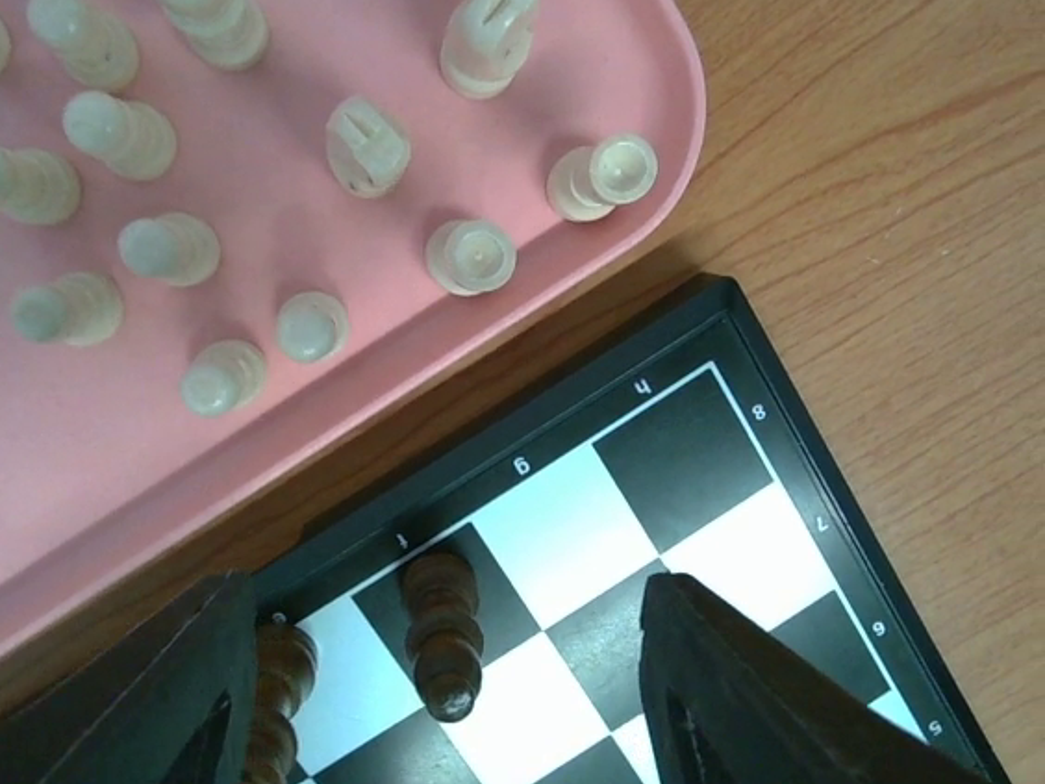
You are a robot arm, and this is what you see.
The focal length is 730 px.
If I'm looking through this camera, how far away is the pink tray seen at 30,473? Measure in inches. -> About 6.5 inches
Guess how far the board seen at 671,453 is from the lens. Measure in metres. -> About 0.162 metres
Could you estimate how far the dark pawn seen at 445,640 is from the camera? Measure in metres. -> About 0.130 metres
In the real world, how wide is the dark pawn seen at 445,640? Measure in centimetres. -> About 1.5 centimetres
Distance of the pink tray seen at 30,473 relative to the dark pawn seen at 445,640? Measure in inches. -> About 4.1 inches
